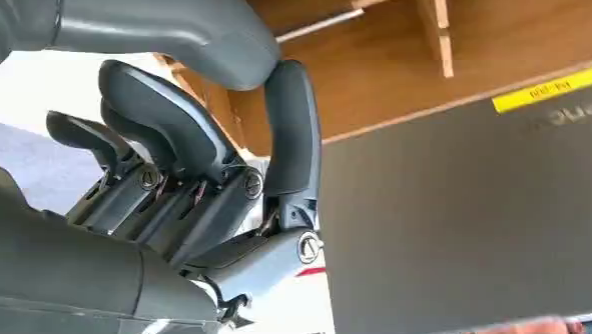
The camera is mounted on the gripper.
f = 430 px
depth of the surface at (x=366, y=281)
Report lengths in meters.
Roughly 0.297 m.

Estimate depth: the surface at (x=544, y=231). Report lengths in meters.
Roughly 0.268 m.

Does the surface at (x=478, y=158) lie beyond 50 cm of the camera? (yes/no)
No.

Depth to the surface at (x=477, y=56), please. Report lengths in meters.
Roughly 0.188 m.

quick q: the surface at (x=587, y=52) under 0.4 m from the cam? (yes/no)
Yes.

